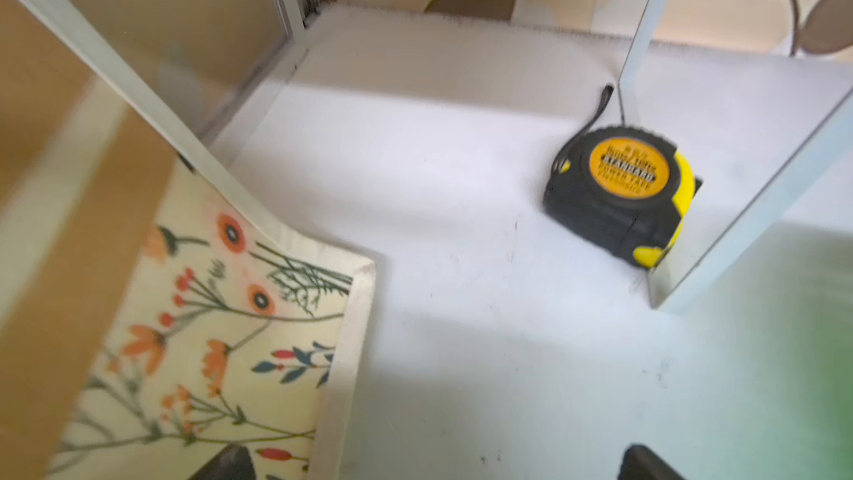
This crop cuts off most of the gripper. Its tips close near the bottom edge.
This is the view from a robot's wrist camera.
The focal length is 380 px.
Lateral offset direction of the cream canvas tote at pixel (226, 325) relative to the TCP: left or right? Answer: Left.
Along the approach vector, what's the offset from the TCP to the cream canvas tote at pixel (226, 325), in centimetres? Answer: 4.1 cm.
